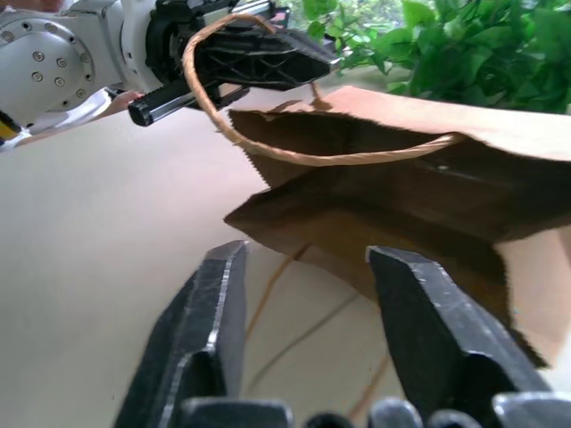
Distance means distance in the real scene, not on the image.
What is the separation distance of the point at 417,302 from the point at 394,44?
1.802ft

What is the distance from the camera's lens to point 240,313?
76mm

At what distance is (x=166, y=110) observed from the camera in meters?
0.189

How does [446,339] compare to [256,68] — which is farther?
[256,68]

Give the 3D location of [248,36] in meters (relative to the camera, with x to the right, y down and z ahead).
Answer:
(-0.016, -0.092, 0.179)

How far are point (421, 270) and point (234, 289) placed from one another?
0.040 metres

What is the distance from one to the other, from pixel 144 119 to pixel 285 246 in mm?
118

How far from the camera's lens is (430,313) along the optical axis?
0.217 ft

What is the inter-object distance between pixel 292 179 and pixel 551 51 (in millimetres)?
349

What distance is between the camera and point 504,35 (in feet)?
1.324

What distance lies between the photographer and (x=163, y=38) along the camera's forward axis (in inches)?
8.04

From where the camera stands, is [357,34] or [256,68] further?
[357,34]

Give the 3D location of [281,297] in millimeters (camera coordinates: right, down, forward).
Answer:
(1, 51, 218)

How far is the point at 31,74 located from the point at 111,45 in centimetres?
5.0

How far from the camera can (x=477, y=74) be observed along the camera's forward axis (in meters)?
0.436

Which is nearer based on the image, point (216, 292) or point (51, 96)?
point (216, 292)

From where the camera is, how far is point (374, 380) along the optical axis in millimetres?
173

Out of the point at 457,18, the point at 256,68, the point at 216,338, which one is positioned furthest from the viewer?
the point at 457,18

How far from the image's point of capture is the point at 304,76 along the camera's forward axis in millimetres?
169

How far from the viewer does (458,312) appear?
0.063m

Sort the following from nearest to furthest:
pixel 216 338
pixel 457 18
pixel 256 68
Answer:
pixel 216 338 → pixel 256 68 → pixel 457 18

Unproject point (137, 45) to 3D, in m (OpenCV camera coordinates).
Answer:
(-0.088, -0.104, 0.213)

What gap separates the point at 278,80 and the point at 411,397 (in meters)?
0.152
